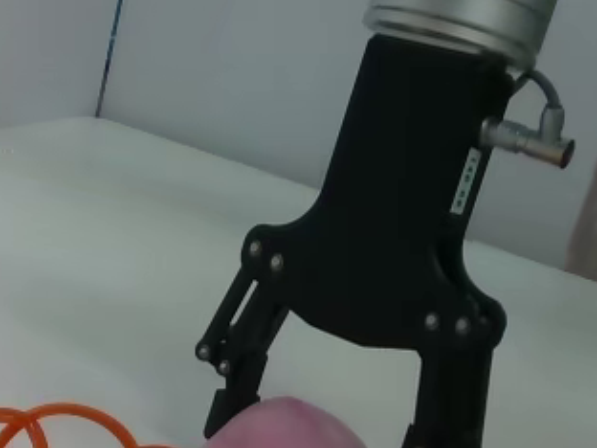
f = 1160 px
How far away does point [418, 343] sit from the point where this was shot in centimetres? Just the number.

33.2

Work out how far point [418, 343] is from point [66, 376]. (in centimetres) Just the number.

17.9

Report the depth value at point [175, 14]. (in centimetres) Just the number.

87.4

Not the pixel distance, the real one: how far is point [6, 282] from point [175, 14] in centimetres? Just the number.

39.0

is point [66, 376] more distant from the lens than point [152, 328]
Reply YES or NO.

NO

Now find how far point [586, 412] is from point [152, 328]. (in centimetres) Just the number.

20.9

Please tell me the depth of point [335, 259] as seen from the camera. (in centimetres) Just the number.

34.0

